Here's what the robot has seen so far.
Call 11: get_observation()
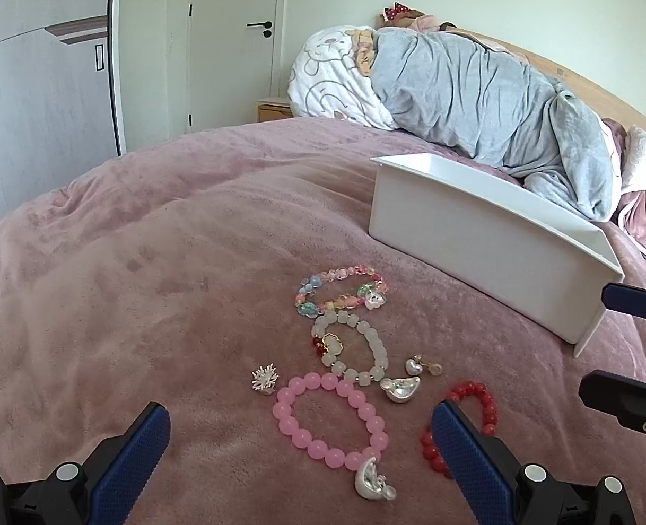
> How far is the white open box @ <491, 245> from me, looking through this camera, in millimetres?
~298 mm
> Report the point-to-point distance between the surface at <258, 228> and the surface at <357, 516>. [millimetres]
~286 mm
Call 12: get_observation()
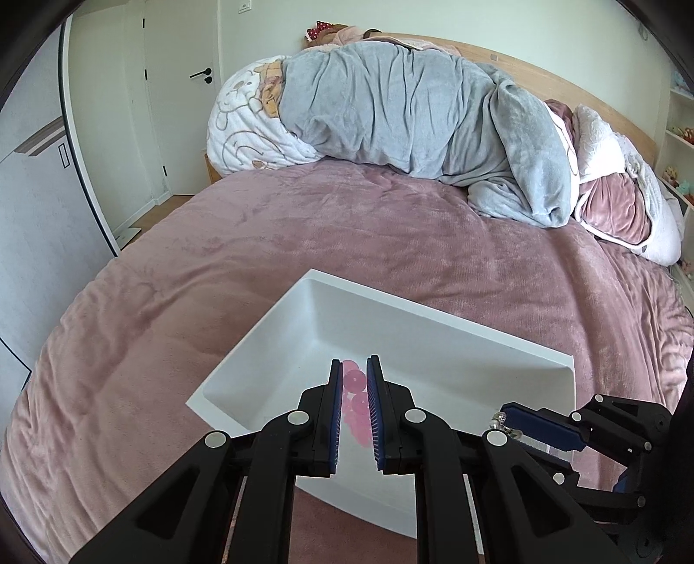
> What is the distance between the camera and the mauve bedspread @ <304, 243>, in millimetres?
~453 mm
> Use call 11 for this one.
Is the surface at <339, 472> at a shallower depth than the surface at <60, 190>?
Yep
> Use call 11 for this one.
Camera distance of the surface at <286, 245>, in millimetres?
~328 mm
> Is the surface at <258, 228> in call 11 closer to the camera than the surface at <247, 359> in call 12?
Nope
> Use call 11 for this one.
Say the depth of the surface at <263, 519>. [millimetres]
~125 mm
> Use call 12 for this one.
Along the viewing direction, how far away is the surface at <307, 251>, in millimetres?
~441 mm
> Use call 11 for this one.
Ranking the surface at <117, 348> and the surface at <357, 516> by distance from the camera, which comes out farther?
The surface at <117, 348>
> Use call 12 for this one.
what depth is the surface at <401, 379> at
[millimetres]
~291 mm
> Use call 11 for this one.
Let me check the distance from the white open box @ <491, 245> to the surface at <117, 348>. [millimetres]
~343 mm
